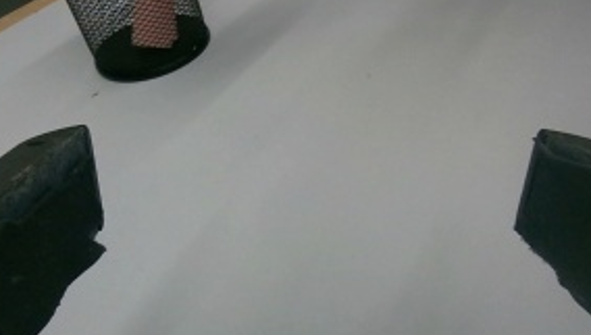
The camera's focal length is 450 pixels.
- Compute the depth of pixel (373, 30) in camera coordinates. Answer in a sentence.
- In camera coordinates, pixel (373, 30) has a depth of 29.9 centimetres.
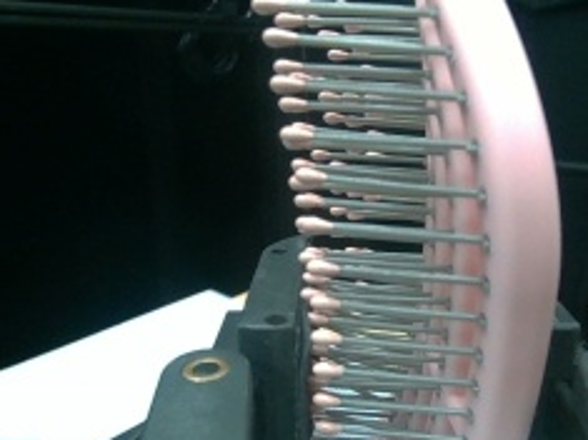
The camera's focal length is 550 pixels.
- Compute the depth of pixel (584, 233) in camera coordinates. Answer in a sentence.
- In camera coordinates, pixel (584, 233) has a depth of 154.8 centimetres.
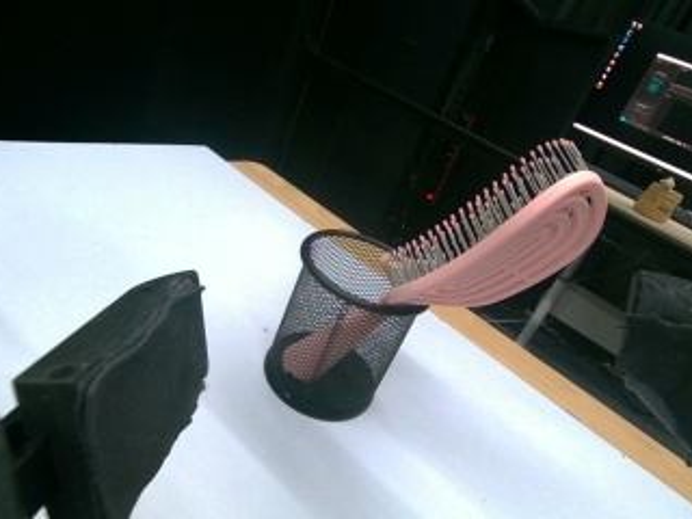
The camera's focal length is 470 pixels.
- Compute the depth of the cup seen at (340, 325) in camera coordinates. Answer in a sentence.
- In camera coordinates, the cup seen at (340, 325) has a depth of 27.7 centimetres.
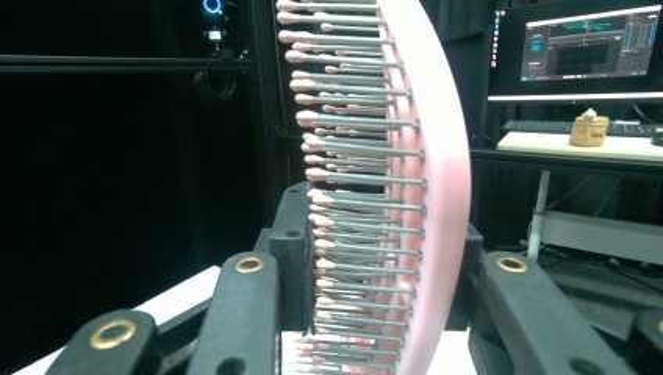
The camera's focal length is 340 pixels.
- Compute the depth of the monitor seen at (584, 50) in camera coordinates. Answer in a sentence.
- In camera coordinates, the monitor seen at (584, 50) has a depth of 118.5 centimetres.
